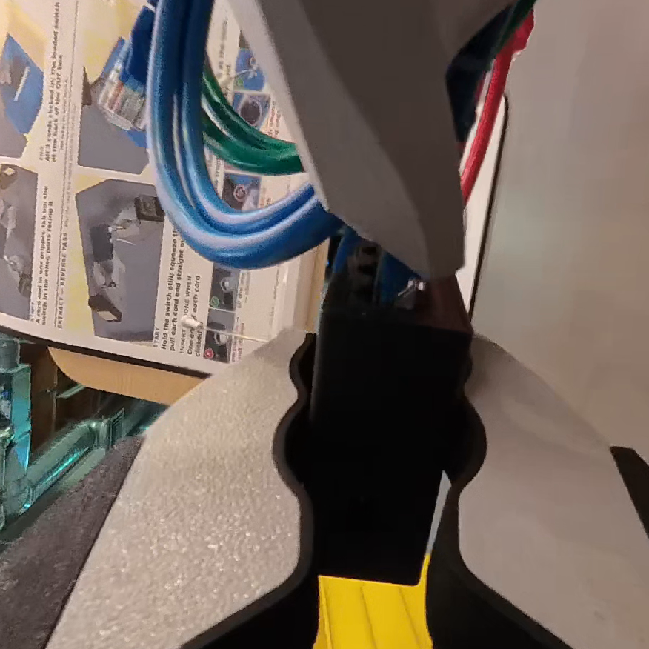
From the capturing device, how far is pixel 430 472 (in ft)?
0.325

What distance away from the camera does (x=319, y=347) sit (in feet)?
0.313

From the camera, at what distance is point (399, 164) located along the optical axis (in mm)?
71

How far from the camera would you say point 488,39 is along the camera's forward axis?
82mm

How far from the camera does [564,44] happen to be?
36.0 cm

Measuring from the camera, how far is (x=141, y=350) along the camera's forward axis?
19.82 inches

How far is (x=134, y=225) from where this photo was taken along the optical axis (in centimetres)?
49.7

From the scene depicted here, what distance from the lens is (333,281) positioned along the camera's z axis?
101 millimetres

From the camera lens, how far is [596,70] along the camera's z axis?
31.4 centimetres
